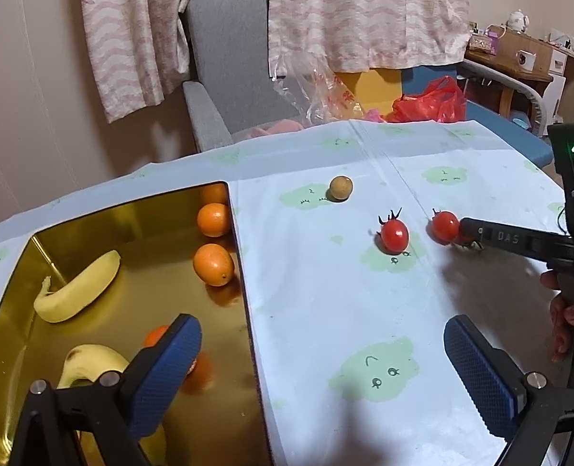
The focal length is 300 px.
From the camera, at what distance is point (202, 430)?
167 millimetres

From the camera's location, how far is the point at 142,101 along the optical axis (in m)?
0.880

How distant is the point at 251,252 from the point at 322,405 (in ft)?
0.528

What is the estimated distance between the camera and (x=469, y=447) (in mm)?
130

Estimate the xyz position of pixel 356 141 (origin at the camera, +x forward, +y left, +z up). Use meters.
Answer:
(0.426, -0.104, 0.142)

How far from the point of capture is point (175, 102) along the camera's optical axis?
108.3 centimetres

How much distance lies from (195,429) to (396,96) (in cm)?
123.1

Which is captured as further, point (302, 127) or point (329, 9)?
point (329, 9)

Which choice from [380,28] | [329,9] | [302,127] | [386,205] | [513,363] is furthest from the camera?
[380,28]

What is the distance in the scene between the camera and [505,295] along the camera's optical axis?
0.213 m

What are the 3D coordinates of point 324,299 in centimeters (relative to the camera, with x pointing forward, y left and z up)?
(24.1, -3.1, -5.6)

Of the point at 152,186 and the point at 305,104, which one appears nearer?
the point at 152,186

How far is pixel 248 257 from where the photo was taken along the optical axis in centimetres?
28.4

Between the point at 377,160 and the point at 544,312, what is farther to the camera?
the point at 377,160

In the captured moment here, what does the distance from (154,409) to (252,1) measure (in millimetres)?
1042

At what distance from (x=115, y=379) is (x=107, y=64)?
1.041 metres

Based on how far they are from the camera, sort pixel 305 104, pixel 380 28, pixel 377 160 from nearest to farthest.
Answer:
pixel 377 160 < pixel 305 104 < pixel 380 28

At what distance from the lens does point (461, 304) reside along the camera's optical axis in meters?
0.216

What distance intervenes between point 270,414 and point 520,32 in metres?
2.353

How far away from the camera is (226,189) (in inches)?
11.30

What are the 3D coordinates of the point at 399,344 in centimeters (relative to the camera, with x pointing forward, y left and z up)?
(20.2, -8.4, -8.7)

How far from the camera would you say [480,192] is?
319mm

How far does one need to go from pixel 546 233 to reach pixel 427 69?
3.922 feet
